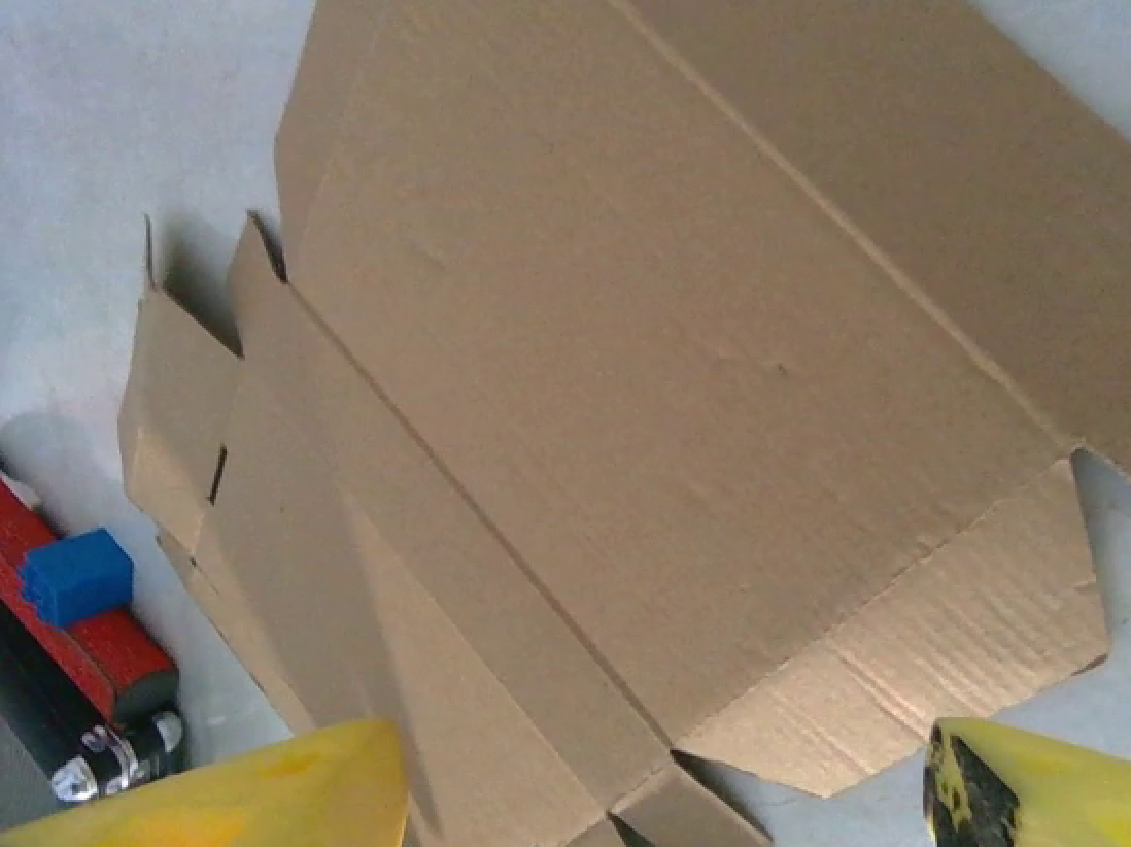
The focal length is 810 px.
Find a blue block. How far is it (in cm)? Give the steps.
Position in the image: (77, 573)
Opposite edges: (62, 538), (92, 617)
Span in the image = sqrt((92 - 62)^2 + (617 - 538)^2) = 85 px
Real span ≈ 4.5 cm
Distance from the camera = focal length * real span / span in the image = 810 * 4.5 / 85 = 42.9 cm
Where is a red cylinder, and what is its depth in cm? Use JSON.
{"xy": [77, 635], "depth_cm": 42.9}
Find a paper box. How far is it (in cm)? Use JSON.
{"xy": [701, 374], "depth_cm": 19.8}
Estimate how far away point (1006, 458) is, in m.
0.16
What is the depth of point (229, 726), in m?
0.43
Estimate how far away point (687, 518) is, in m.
0.21
